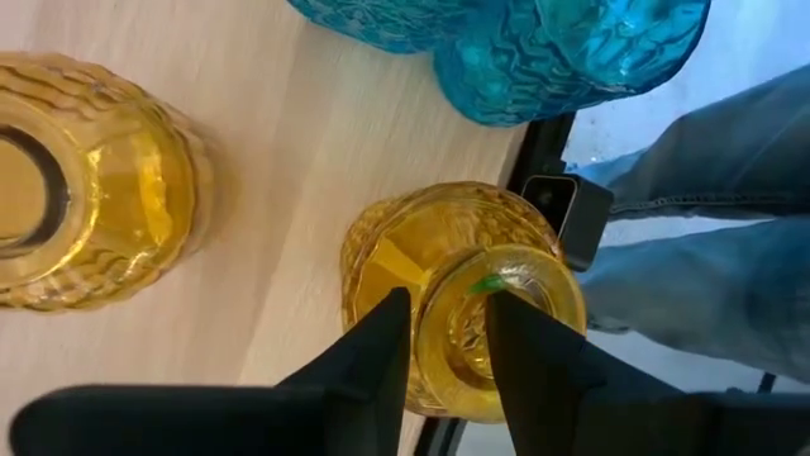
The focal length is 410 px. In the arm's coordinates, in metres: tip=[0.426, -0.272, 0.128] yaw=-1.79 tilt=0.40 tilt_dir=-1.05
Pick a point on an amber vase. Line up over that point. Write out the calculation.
Amber vase: at (453, 241)
Going straight down, the gripper lands at: (446, 303)
Offset right in the image ≈ 0.003 m
Offset up in the image ≈ 0.016 m
Image right, in the arm's axes = (cos(yaw), sin(yaw)) = (cos(-1.79), sin(-1.79)) = (-0.217, -0.976)
Image up, in the arm's axes = (-sin(yaw), cos(yaw)) = (0.976, -0.217)
Move = offset right × image right + offset up × image up = 0.003 × (-0.217, -0.976) + 0.016 × (0.976, -0.217) = (0.015, -0.006) m
New position = tip + move = (0.426, -0.272) + (0.015, -0.006) = (0.441, -0.278) m
Distance to move = √(0.015² + (-0.006)²) = 0.016 m
Lined up already (within 0.02 m)? 0.016 < 0.02, so yes
